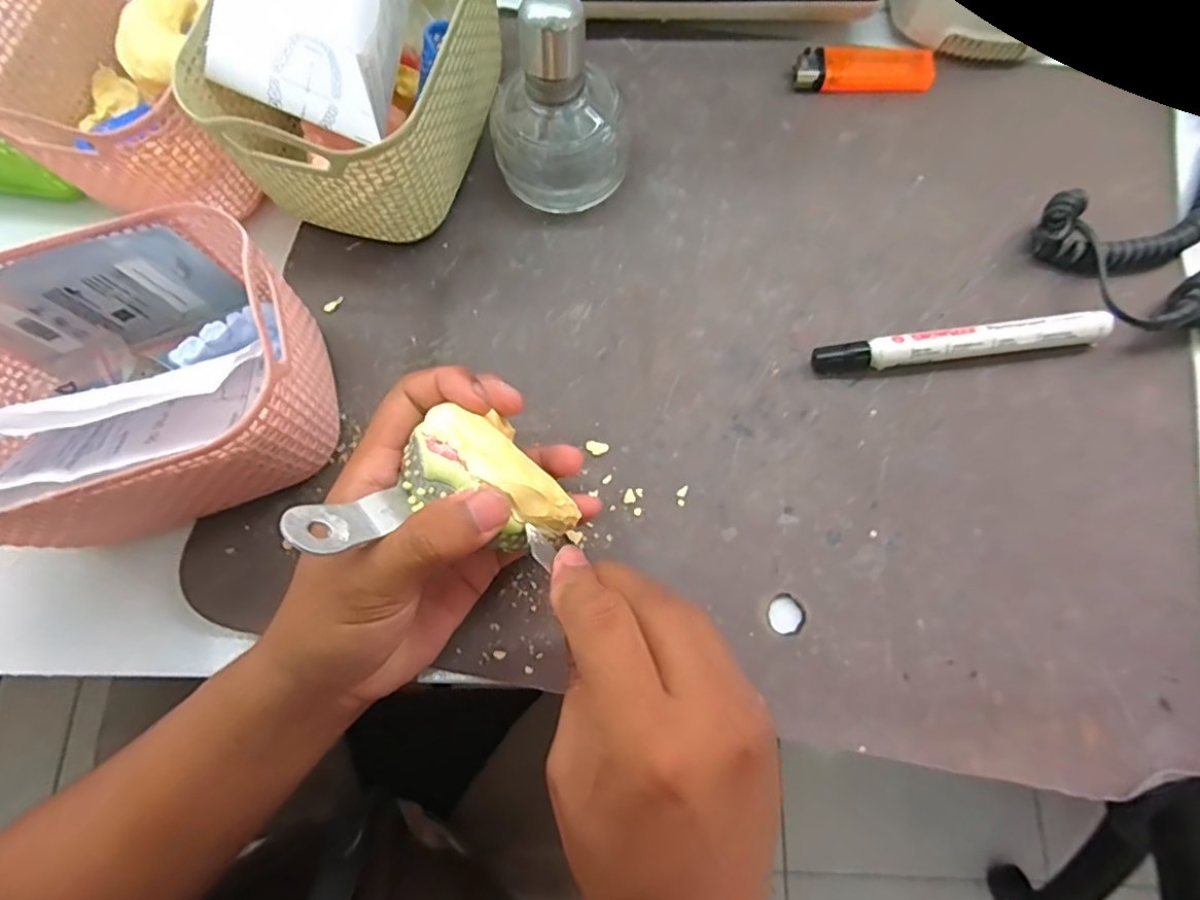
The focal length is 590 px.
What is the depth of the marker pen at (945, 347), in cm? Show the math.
Edge pixels: (810, 362), (1116, 324)
Actual span parallel to the image plane ≈ 15.8 cm
Span in the image = √((1116 − 810)² + (362 − 324)²) = 308 px
Depth = focal length × actual span / span in the image = 590 × 15.8 / 308 = 30.3 cm
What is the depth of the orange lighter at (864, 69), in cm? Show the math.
Edge pixels: (792, 69), (935, 69)
Actual span parallel to the image plane ≈ 8.6 cm
Span in the image = 935 − 792 = 143 px
Depth = focal length × actual span / span in the image = 590 × 8.6 / 143 = 35.5 cm
